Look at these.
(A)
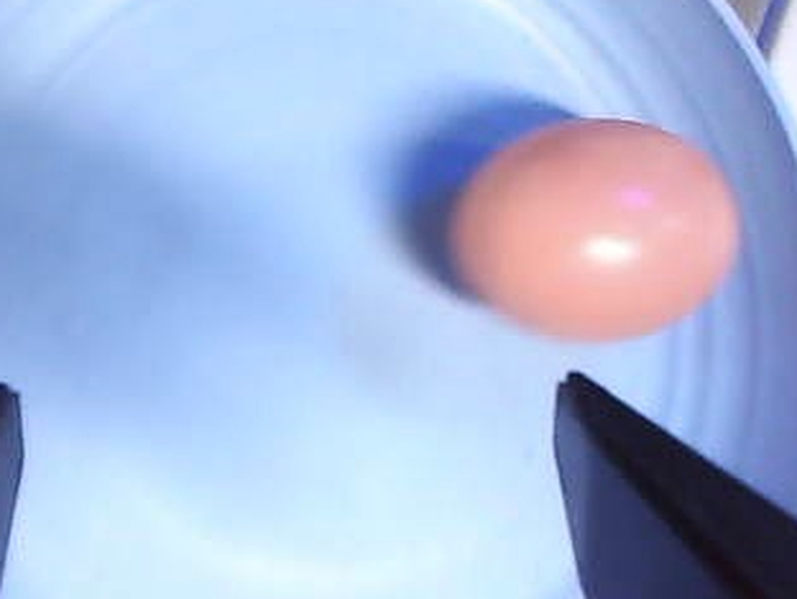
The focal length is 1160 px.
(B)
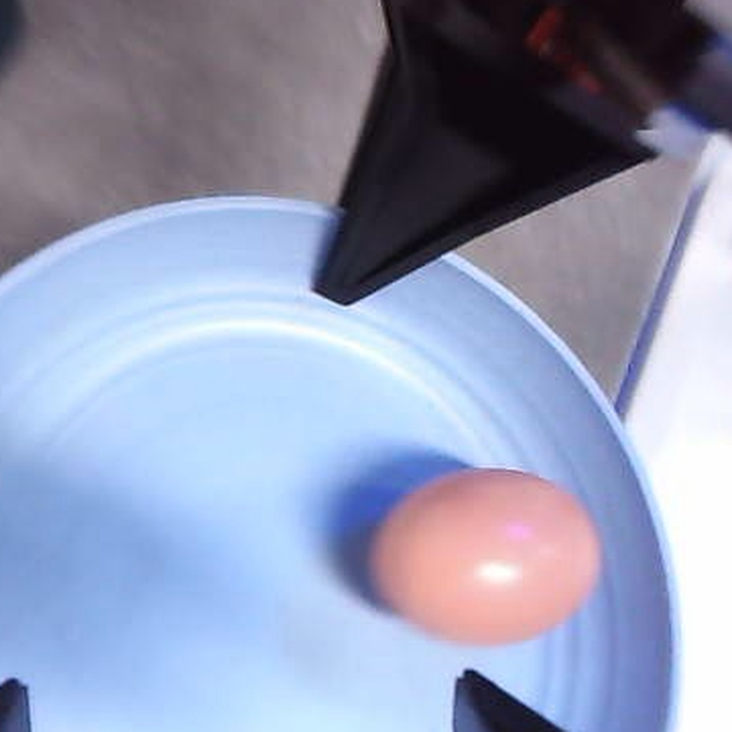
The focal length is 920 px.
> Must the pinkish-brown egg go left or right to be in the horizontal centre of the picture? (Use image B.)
left
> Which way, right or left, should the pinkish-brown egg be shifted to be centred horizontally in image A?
left
